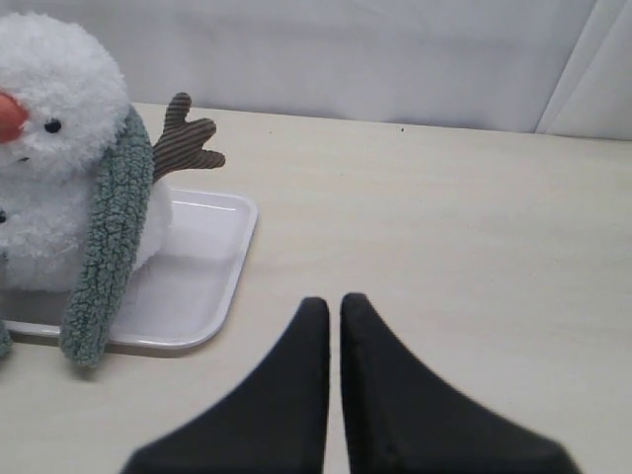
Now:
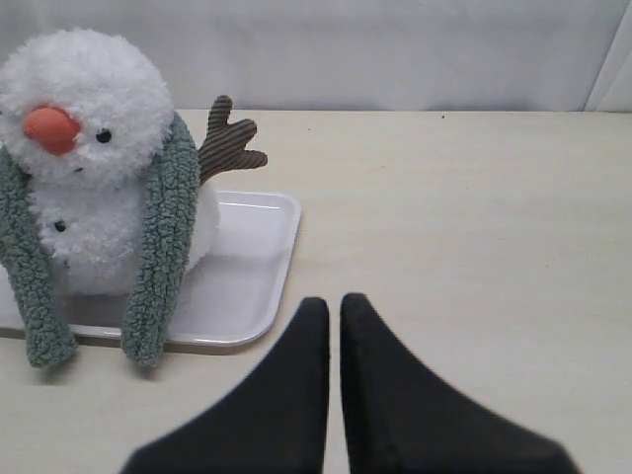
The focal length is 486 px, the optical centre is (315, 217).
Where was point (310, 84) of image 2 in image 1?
[274, 88]
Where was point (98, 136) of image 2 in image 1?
[46, 126]
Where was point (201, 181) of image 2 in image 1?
[155, 178]
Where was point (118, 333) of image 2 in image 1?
[57, 331]
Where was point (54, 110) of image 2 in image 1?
[1, 95]
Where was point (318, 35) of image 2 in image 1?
[284, 39]
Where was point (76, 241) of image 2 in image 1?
[17, 233]
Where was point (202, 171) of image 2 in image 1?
[156, 168]
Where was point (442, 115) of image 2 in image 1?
[402, 127]
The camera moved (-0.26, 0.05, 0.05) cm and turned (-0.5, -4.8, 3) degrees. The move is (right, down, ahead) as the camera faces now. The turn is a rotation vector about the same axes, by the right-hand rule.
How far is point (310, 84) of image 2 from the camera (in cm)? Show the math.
Same point in image 1: (274, 88)
Lens distortion: small
Corrected for the turn = (274, 88) rotated by (0.5, 4.8, -3) degrees = (308, 85)
Shift in x = 308 - 310 = -2 px, too small to triangulate
Depth ~ 68.7 cm
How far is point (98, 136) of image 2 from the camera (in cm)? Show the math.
Same point in image 1: (46, 126)
Lens distortion: small
Corrected for the turn = (46, 126) rotated by (0.5, 4.8, -3) degrees = (92, 138)
Shift in x = 92 - 98 = -6 px, too small to triangulate
Depth ~ 28.9 cm
